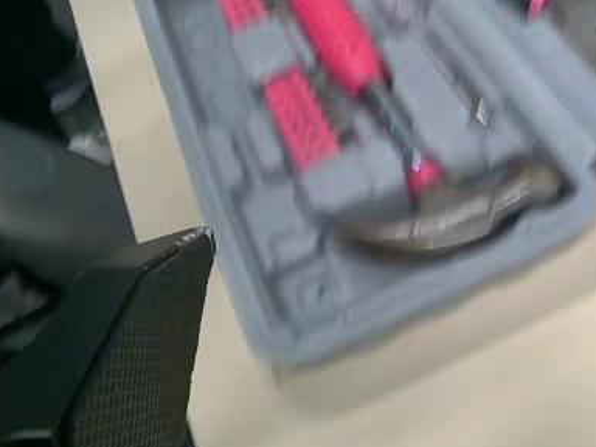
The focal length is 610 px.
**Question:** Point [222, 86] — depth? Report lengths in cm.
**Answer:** About 25.3 centimeters.

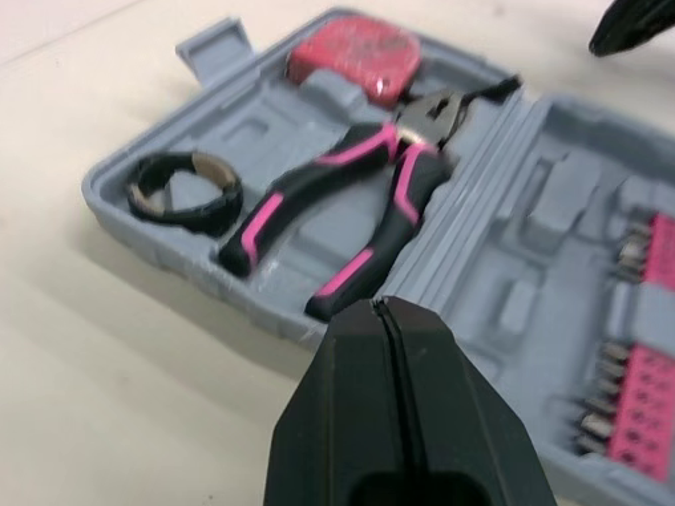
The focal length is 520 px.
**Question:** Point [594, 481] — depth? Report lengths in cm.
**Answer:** About 13.8 centimeters.

